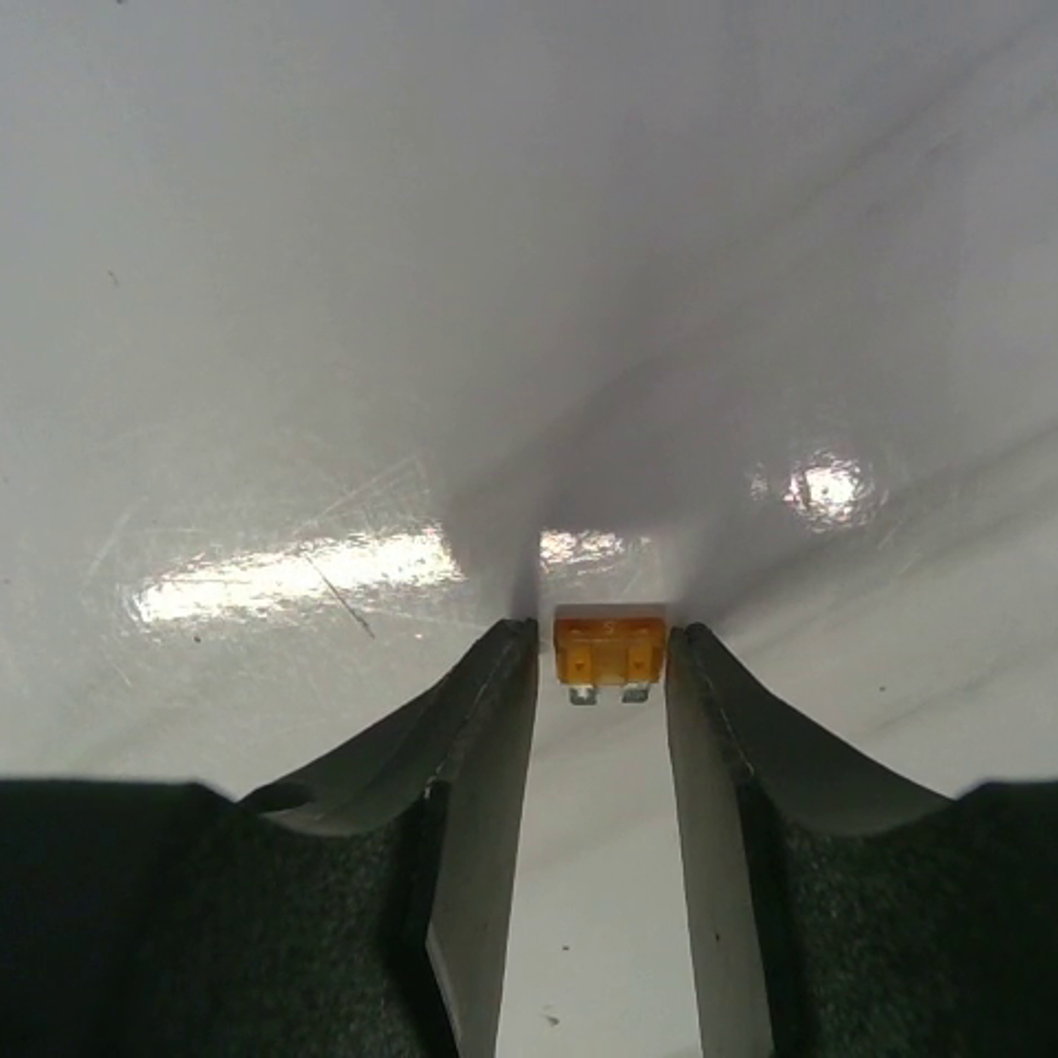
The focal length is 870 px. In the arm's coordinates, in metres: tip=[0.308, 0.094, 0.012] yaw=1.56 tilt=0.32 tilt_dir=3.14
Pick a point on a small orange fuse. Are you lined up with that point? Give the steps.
Small orange fuse: pixel (607, 644)
Where the gripper would land: (583, 639)
Offset right in the image ≈ 0.004 m
Offset up in the image ≈ 0.000 m
Image right, in the arm's axes = (cos(yaw), sin(yaw)) = (cos(1.56), sin(1.56)) = (0.011, 1.000)
Image up, in the arm's axes = (-sin(yaw), cos(yaw)) = (-1.000, 0.011)
Move = offset right * image right + offset up * image up = 0.004 * (0.011, 1.000) + 0.000 * (-1.000, 0.011) = (0.000, 0.004) m
Target = tip + move = (0.308, 0.094) + (0.000, 0.004) = (0.308, 0.098) m
Distance to move = sqrt(0.000^2 + 0.004^2) = 0.004 m
Lined up (within 0.02 m)? 0.004 < 0.02, so yes
